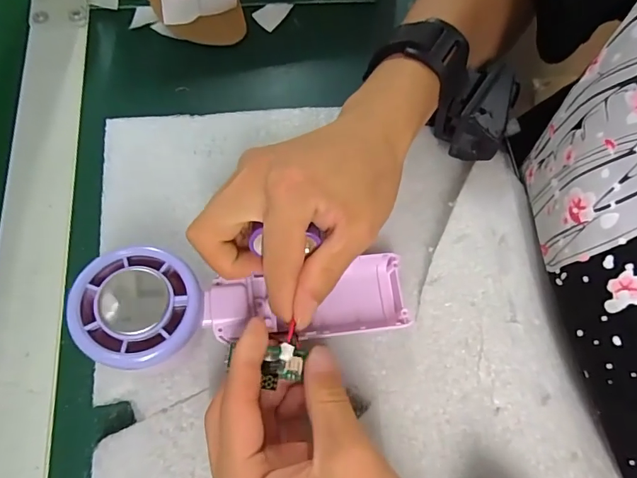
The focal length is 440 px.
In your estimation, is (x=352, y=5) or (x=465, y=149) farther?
(x=352, y=5)

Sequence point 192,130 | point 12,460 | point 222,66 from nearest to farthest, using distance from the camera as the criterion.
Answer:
point 12,460 < point 192,130 < point 222,66

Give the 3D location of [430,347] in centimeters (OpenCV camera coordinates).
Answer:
(6.5, 6.2, 24.9)

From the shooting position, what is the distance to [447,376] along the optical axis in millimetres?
244

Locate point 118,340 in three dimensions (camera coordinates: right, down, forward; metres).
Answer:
(-0.087, 0.044, 0.194)

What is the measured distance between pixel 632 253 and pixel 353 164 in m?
0.137

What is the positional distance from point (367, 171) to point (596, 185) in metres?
0.112

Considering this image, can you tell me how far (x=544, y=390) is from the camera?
0.240m

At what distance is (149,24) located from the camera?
33.0 centimetres

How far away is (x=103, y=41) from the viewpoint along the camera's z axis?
12.85 inches

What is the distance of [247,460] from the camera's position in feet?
0.557

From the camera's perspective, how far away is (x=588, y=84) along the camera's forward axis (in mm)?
212

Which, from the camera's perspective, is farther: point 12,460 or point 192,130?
point 192,130

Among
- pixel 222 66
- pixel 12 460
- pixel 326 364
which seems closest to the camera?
pixel 326 364

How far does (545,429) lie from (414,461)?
0.074 m

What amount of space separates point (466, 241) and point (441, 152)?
0.072 m

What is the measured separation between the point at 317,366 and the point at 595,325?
0.140m

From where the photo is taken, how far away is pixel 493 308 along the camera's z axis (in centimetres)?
25.1

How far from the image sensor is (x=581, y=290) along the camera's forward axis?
0.724ft

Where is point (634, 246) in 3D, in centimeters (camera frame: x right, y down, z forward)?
(14.7, 0.3, 19.9)

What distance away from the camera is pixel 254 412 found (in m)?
0.182

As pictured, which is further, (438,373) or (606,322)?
(438,373)

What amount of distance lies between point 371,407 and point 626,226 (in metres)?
0.158
